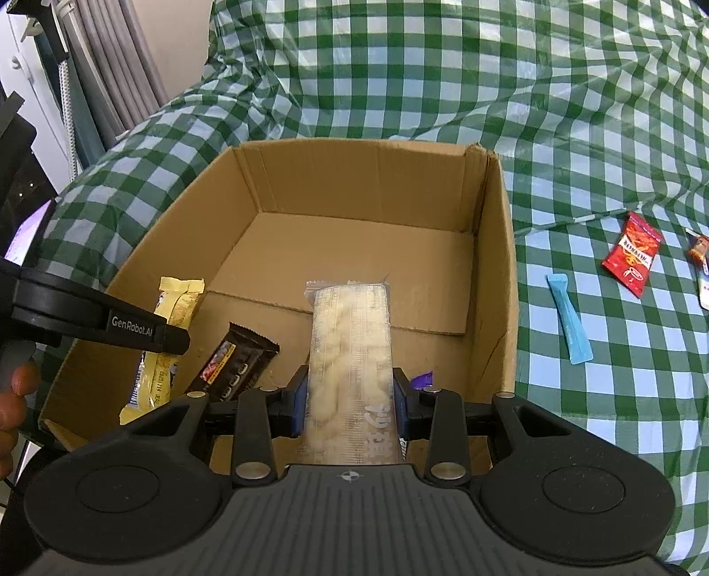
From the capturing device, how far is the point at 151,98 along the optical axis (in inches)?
27.49

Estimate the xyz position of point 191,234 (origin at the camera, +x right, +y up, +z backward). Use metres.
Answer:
(-0.154, 0.060, -0.291)

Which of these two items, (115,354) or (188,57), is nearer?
(115,354)

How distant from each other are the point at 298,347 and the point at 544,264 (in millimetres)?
273

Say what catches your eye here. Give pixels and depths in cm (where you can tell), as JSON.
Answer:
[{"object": "brown cardboard box", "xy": [364, 177], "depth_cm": 31.6}, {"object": "clear puffed-snack packet", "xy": [350, 337]}]

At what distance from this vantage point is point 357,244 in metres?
0.339

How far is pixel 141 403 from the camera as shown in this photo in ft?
0.559

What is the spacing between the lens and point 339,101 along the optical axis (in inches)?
19.28

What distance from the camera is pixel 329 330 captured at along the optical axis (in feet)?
0.469

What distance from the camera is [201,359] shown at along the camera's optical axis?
27.6 centimetres

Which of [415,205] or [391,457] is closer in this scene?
[391,457]

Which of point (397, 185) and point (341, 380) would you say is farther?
point (397, 185)

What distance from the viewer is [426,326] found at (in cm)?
26.8

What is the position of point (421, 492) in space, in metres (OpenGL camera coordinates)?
(0.012, -0.035, -0.051)

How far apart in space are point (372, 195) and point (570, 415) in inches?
11.07

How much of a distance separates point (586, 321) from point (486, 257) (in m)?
0.141

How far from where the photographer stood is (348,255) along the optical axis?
331mm

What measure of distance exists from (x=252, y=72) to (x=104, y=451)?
609 millimetres
